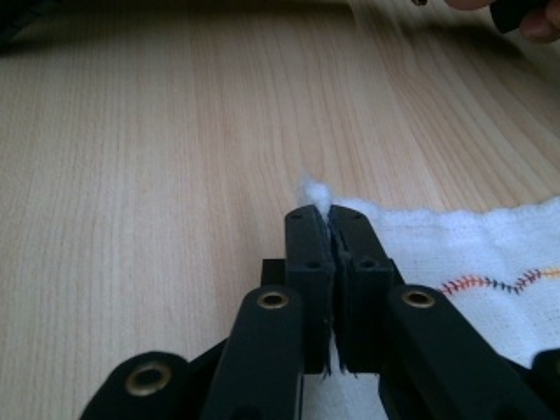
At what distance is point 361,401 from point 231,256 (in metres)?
0.06

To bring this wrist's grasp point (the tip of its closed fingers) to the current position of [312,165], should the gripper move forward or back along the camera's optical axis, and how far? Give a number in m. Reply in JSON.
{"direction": "forward", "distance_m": 0.041}

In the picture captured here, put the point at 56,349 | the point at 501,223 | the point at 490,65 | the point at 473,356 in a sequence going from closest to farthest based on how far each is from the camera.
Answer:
the point at 473,356 → the point at 56,349 → the point at 501,223 → the point at 490,65

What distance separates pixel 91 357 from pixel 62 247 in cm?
3.9

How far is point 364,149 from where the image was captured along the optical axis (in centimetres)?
15.9

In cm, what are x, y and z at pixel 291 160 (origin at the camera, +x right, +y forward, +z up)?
(0.5, 15.3, 2.0)

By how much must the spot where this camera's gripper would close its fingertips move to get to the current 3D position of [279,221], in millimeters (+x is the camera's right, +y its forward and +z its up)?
(-13, 28, 2)

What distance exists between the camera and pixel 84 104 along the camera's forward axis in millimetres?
158

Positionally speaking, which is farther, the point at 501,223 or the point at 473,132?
the point at 473,132

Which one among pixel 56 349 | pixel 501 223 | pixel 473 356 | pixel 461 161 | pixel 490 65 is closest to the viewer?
pixel 473 356

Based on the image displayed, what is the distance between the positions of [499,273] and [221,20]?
0.17 meters

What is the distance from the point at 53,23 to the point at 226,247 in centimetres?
14.1

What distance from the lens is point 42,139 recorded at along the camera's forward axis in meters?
0.15

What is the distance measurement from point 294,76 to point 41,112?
10.8 cm

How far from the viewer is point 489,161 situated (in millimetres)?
162

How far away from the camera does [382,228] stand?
0.13 metres

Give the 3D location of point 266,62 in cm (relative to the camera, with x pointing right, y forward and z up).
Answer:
(-0.6, 18.0, 7.0)

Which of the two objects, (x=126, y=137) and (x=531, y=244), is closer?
(x=531, y=244)

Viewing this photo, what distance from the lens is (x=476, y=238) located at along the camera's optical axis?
0.13 meters

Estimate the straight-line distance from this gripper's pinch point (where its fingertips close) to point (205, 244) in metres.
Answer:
0.04

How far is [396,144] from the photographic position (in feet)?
0.53

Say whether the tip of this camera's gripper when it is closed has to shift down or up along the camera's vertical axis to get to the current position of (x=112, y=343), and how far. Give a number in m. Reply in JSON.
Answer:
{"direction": "down", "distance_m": 0.034}

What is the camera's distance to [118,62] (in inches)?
6.75

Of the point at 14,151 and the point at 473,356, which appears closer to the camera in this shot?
the point at 473,356

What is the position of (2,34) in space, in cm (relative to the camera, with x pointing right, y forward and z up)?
(-11.7, 16.4, 7.5)

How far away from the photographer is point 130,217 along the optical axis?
0.444 feet
